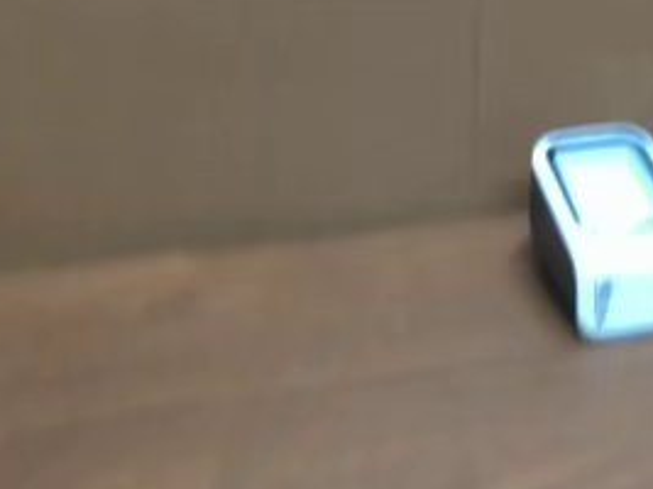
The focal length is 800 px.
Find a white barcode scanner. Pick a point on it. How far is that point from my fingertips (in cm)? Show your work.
Where the fingertips would meet: pixel (348, 450), depth: about 9.5 cm
White barcode scanner: pixel (622, 240), depth: about 49.3 cm
Ahead = object depth - fingertip depth = 49.3 - 9.5 = 39.8 cm
Right of the fingertips: about 16.6 cm
Down from the fingertips: about 1.1 cm
Total distance = sqrt(ahead^2 + right^2 + down^2) = sqrt(39.8^2 + 16.6^2 + 1.1^2) = 43.1 cm
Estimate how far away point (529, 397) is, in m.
0.469
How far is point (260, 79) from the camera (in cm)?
58.5
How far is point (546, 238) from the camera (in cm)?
54.2
